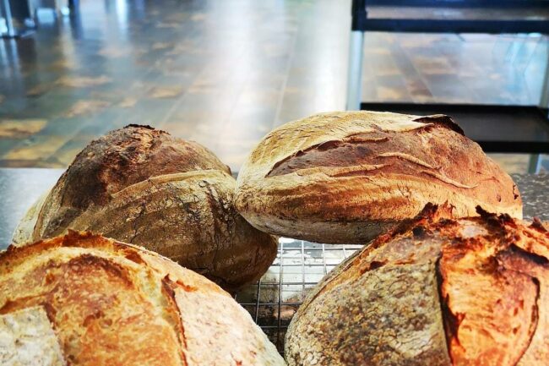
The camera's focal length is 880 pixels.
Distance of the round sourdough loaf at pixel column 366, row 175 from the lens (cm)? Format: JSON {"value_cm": 78.8}
